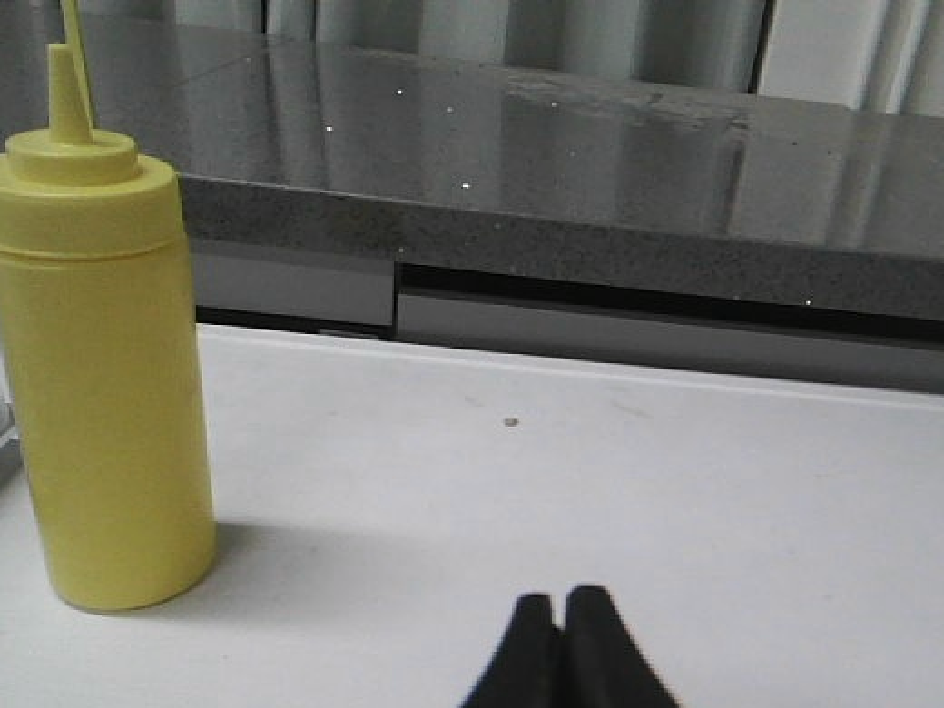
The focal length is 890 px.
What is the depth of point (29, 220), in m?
0.267
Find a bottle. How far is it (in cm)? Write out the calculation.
Position in the image: (100, 373)
Edges: (59, 43), (130, 610)
Size in pixels = sqrt((130 - 59)^2 + (610 - 43)^2) = 571 px
Real size: about 19.8 cm
Distance from the camera = focal length * real size / size in pixels = 890 * 19.8 / 571 = 30.9 cm
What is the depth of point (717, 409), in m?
0.549
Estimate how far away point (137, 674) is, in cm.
31.7
